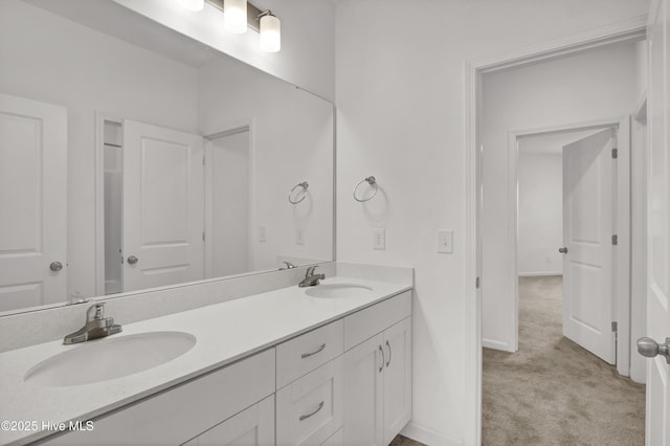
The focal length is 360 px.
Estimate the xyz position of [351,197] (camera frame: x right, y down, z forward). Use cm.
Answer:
(10, -16, 222)

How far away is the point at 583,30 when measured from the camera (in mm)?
1559

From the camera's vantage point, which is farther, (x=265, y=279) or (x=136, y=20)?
(x=265, y=279)

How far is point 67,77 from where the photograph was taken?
1.15 meters

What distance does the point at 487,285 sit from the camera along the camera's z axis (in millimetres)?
3354

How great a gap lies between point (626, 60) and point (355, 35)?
88.4 inches

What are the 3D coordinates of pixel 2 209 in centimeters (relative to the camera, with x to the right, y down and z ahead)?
(-96, -4, 102)

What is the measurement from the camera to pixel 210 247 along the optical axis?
1.61 metres

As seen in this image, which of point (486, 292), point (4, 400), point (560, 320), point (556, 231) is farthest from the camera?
point (556, 231)

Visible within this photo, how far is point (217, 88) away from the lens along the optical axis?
1604 mm

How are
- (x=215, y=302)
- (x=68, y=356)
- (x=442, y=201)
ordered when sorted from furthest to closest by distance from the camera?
(x=442, y=201)
(x=215, y=302)
(x=68, y=356)

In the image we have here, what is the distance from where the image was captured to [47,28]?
1111 mm

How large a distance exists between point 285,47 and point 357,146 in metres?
0.68

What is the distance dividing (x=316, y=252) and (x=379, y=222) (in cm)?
42

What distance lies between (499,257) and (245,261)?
2.49 metres

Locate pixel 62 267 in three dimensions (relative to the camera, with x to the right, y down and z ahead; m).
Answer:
(-0.88, 0.14, 1.15)

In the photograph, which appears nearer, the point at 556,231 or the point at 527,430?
the point at 527,430

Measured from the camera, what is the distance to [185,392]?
861mm

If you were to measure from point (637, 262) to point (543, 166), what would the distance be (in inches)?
196

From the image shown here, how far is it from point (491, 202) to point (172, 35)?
2942 mm

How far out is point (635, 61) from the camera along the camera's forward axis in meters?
2.72

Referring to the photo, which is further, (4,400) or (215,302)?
(215,302)

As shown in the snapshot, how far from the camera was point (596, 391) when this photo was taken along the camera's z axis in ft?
8.21
